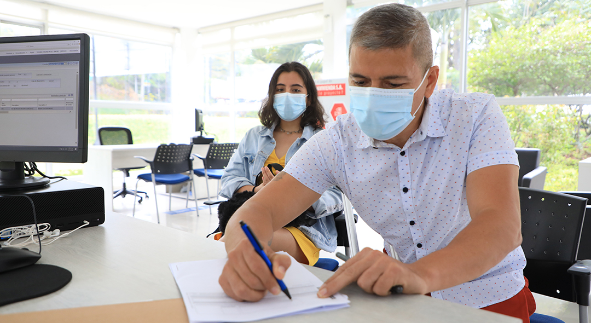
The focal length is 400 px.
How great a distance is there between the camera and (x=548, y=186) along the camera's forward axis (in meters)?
4.82

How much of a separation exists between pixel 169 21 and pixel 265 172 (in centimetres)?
693

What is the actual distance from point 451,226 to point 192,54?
8.09 meters

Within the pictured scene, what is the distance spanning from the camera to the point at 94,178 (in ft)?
15.3

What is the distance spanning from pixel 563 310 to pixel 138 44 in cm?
773

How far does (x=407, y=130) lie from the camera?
111 centimetres

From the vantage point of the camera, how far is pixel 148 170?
696cm

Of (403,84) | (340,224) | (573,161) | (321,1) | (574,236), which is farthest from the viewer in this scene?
(321,1)

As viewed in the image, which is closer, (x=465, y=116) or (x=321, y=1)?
(x=465, y=116)

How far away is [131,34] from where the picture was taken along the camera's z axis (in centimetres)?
748

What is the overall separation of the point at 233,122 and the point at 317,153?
22.8ft

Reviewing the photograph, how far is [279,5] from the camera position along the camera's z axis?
21.6ft

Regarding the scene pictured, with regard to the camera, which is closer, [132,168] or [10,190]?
[10,190]

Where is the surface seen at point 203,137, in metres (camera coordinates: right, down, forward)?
(-1.33, -0.35, 5.73)

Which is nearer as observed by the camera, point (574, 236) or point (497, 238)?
point (497, 238)

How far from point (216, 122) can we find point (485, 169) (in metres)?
7.58

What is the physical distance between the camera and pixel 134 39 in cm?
755

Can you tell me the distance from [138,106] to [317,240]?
6.80 meters

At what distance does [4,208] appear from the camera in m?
1.00

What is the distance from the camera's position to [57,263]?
834 millimetres

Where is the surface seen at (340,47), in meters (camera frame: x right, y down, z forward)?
(0.69, -1.76, 6.12)

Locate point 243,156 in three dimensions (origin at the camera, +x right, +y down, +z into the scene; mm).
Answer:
(-288, -26, 2209)

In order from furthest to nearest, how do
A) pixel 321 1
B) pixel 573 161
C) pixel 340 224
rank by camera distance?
pixel 321 1
pixel 573 161
pixel 340 224
